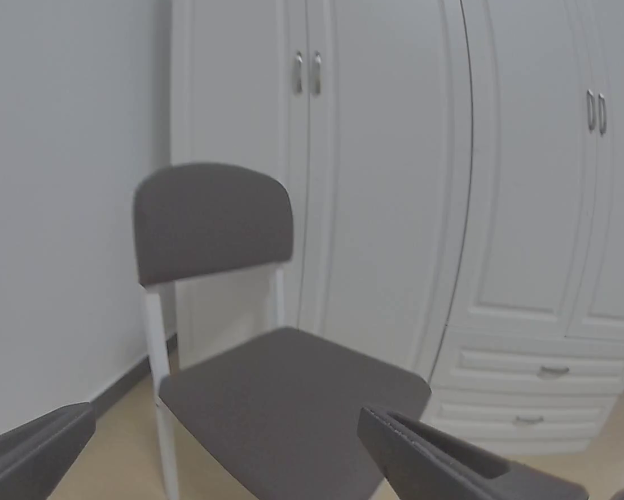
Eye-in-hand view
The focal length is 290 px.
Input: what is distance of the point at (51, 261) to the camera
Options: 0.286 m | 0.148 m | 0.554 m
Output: 0.554 m
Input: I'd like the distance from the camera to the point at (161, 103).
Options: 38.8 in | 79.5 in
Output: 38.8 in
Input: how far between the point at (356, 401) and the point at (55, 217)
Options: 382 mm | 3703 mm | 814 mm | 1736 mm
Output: 814 mm
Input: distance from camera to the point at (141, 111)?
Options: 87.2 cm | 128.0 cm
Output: 87.2 cm
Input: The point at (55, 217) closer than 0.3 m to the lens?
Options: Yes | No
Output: No
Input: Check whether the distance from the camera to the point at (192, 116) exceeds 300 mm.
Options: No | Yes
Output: Yes
